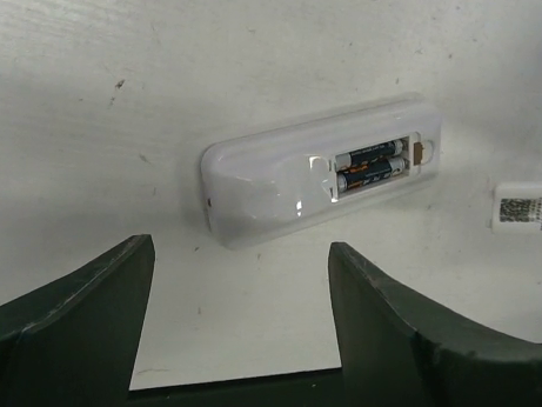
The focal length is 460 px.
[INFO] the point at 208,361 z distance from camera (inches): 9.4
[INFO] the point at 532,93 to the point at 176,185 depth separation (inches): 3.9
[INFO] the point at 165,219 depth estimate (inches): 8.0
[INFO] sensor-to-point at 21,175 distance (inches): 6.7
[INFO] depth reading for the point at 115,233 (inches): 7.7
